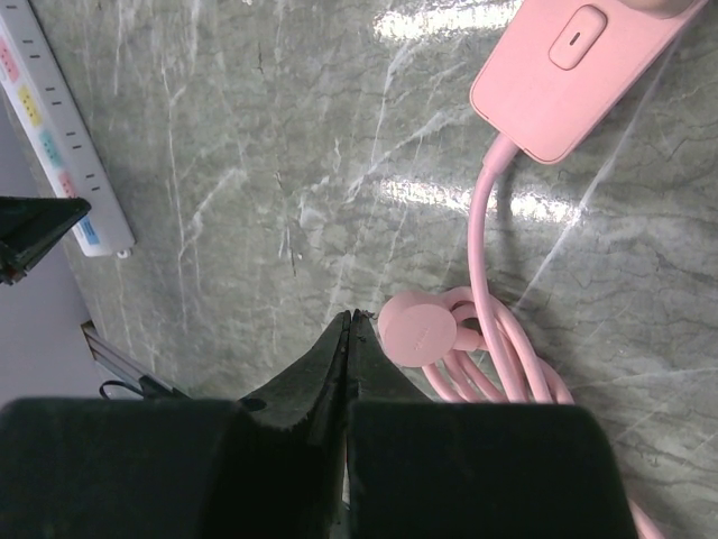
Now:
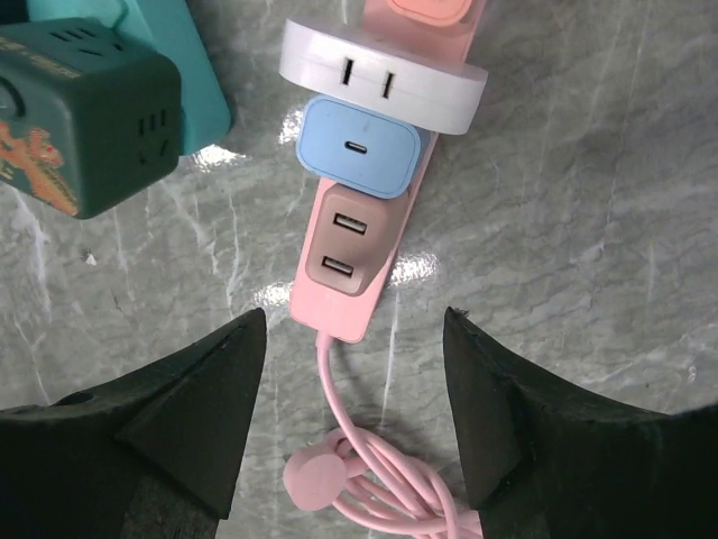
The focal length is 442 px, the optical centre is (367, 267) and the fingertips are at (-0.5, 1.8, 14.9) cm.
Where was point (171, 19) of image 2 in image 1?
out of view
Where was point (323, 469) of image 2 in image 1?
[430, 324]
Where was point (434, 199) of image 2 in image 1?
out of view
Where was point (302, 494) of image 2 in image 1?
[395, 342]
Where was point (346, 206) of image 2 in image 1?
out of view
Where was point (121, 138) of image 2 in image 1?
out of view
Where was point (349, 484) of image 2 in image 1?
[450, 357]
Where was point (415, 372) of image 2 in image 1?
[601, 249]
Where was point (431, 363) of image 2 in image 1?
[633, 242]
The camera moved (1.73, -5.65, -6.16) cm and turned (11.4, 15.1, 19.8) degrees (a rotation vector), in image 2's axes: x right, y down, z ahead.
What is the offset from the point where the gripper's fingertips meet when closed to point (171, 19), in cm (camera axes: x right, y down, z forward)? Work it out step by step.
Match in image 1: out of view, so can't triangulate
Depth by eye ≈ 19.3 cm
Right of the camera ≈ -8.7 cm
Down from the camera ≈ -10.9 cm
From the fingertips = (right, down, depth) − fingertips = (-8.7, -10.9, 19.3) − (-0.5, 1.8, 14.9) = (-8.2, -12.7, 4.4) cm
Would closing now pinch that exact spot? no
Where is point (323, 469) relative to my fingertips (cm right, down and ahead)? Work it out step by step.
Match in image 1: (430, 324)
Lens distortion: small
Without the rotation = (430, 324) rotated by (-11.4, -15.1, -19.8) degrees = (347, 409)
Disparity in y = 409 − 469 = -60 px
Pixels from centre = 409 − 267 = 142 px
Depth = (focal length × move down − pixels from centre × move ahead) ÷ disparity = (442 × (-5.65) − 142 × (-6.16)) ÷ (-60) = (-2497.3 − (-874.72)) ÷ (-60) = -1622.58 ÷ (-60) = 27.0 cm
Right of the camera ≈ -2.7 cm
Down from the camera ≈ 12.5 cm
From the fingertips = (right, down, depth) − fingertips = (-2.7, 12.5, 27.0) − (-0.5, 1.8, 14.9) = (-2.2, 10.7, 12.1) cm
Would closing now pinch that exact spot? no
